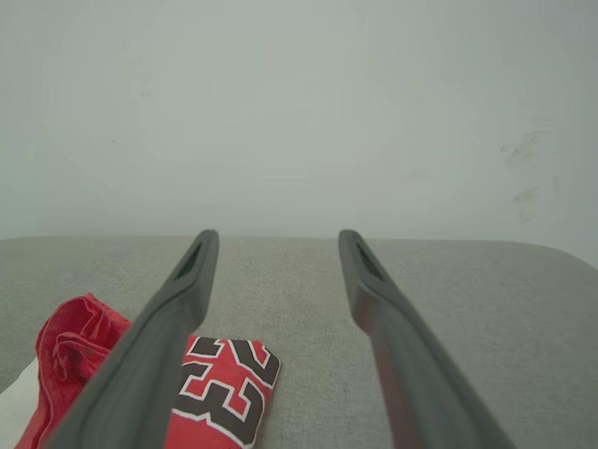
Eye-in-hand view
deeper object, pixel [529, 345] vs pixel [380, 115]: pixel [380, 115]
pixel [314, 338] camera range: 29 cm
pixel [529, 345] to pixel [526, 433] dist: 9 cm
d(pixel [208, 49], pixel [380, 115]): 35 cm
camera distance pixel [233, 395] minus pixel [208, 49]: -35 cm
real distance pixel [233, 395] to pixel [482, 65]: 62 cm
